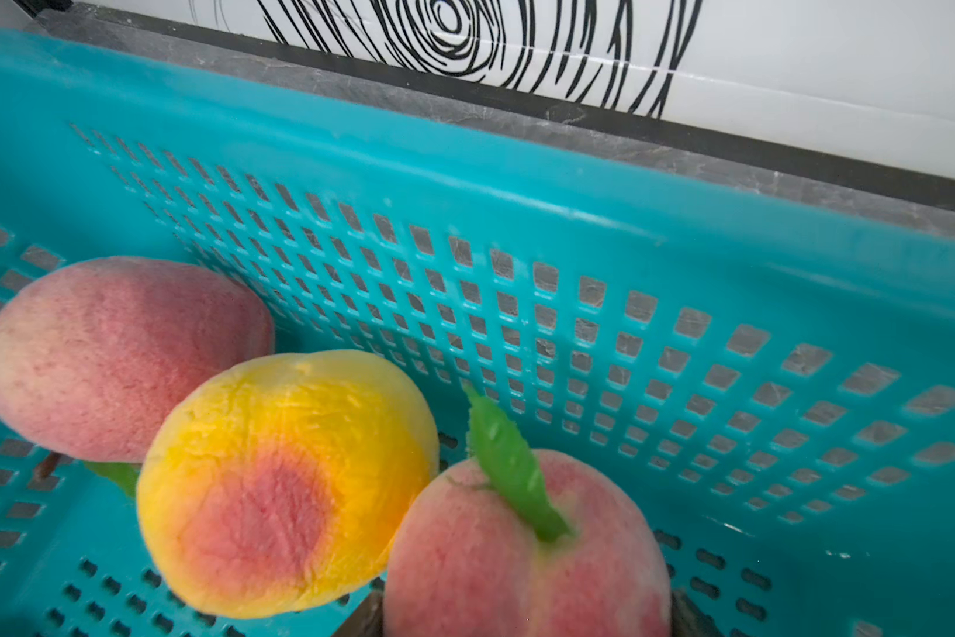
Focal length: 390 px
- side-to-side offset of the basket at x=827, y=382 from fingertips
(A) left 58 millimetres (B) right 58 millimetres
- (B) right 58 millimetres
